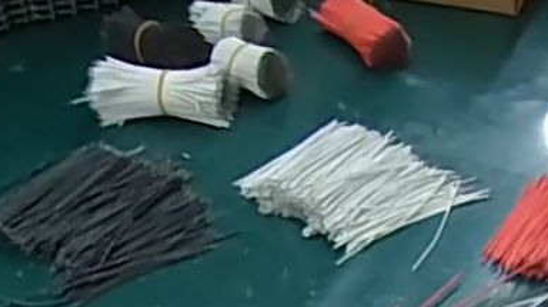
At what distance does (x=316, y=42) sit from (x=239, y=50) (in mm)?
85

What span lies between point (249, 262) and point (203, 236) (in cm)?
3.3

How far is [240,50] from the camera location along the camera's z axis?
0.581 m

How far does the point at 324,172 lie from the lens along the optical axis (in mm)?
481

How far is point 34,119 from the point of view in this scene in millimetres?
557

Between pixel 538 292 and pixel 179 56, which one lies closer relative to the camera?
pixel 538 292

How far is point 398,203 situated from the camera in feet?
1.543

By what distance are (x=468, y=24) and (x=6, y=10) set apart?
0.359 metres

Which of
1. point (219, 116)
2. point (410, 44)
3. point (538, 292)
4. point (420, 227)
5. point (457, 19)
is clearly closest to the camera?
point (538, 292)

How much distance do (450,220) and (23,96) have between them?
0.302 m

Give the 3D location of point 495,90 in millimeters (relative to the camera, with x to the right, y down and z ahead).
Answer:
(154, -44, 573)

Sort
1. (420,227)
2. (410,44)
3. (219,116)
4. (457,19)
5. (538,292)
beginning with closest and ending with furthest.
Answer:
(538,292) → (420,227) → (219,116) → (410,44) → (457,19)

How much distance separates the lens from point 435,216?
46.8 cm

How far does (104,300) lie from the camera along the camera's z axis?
42.5 centimetres

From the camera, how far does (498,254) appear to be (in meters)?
0.433

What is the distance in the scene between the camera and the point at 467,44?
2.056 ft

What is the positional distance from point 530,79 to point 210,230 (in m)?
0.269

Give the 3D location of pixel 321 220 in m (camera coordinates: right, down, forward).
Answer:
(0.026, 0.037, 0.459)

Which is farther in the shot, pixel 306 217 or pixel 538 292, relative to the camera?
pixel 306 217

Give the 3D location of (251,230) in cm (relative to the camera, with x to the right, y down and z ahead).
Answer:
(-1.2, 4.3, 47.2)

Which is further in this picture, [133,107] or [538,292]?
[133,107]

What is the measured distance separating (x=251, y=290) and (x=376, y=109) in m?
0.186

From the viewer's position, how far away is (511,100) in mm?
568
